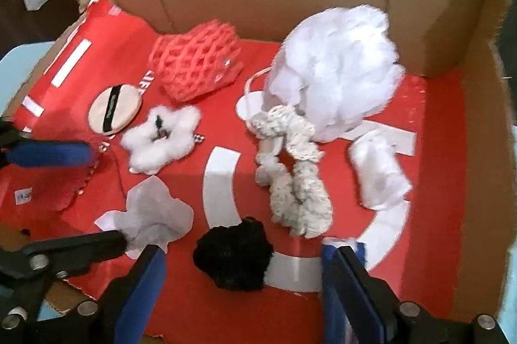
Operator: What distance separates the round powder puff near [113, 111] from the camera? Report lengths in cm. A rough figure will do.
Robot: 23
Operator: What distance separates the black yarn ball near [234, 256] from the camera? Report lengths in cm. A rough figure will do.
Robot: 14
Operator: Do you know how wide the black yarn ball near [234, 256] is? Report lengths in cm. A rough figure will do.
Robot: 4
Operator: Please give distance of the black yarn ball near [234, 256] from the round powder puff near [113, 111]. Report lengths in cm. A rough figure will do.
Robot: 17
